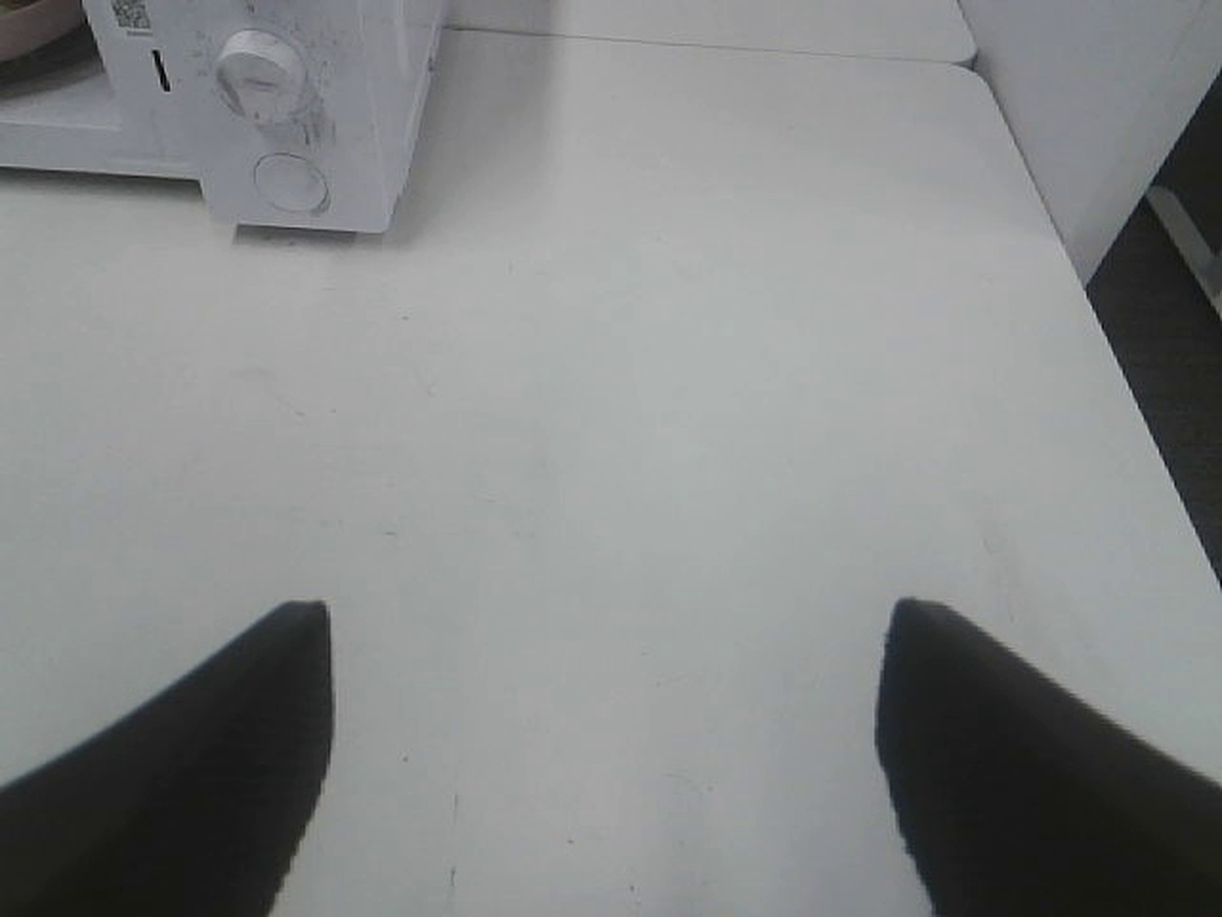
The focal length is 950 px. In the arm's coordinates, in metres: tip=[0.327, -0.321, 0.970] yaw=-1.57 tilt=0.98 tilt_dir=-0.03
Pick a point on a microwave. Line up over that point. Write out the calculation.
Microwave: at (277, 104)
Where the gripper would land: below the picture
Error right in the picture ≈ -0.135 m
Error up in the picture ≈ 0.321 m
Picture right, in the arm's axes = (cos(yaw), sin(yaw)) = (cos(-1.57), sin(-1.57)) = (0.001, -1.000)
Picture up, in the arm's axes = (-sin(yaw), cos(yaw)) = (1.000, 0.001)
Move = error right * picture right + error up * picture up = -0.135 * (0.001, -1.000) + 0.321 * (1.000, 0.001) = (0.321, 0.135) m
New position = tip + move = (0.327, -0.321) + (0.321, 0.135) = (0.648, -0.186) m
Length of the move = sqrt(0.321^2 + 0.135^2) = 0.348 m
Lined up before moving (within 0.02 m)? 0.348 >= 0.02, so no
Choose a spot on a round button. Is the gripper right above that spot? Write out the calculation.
Round button: at (291, 182)
Where the gripper would land: below the picture
Error right in the picture ≈ -0.142 m
Error up in the picture ≈ 0.332 m
Picture right, in the arm's axes = (cos(yaw), sin(yaw)) = (cos(-1.57), sin(-1.57)) = (0.001, -1.000)
Picture up, in the arm's axes = (-sin(yaw), cos(yaw)) = (1.000, 0.001)
Move = error right * picture right + error up * picture up = -0.142 * (0.001, -1.000) + 0.332 * (1.000, 0.001) = (0.332, 0.142) m
New position = tip + move = (0.327, -0.321) + (0.332, 0.142) = (0.659, -0.179) m
Length of the move = sqrt(0.332^2 + 0.142^2) = 0.361 m
Lined up (within 0.02 m)? 0.361 >= 0.02, so no
